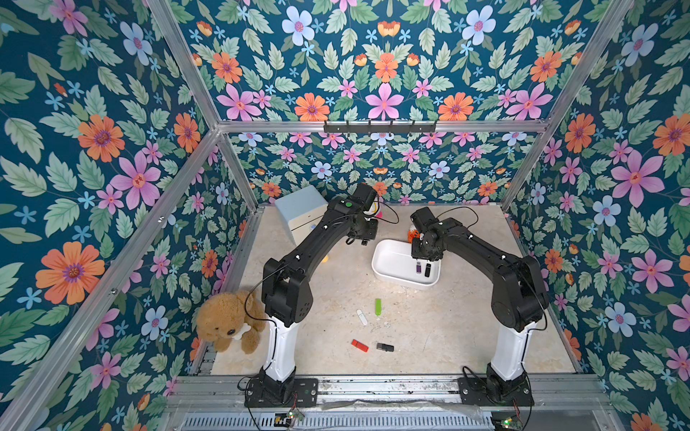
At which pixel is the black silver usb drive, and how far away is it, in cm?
(382, 346), 83.2 cm
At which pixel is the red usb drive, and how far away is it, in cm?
(362, 347), 83.6 cm
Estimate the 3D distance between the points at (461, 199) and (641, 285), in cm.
69.7
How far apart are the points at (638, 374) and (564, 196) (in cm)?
53.6
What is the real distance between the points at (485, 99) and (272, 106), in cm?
72.8
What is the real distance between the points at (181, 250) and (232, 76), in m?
0.572
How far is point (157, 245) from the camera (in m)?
0.719
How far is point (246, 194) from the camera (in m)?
1.200
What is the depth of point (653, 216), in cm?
63.1
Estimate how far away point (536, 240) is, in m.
1.055
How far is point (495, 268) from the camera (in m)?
0.540
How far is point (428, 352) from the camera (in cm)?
82.8
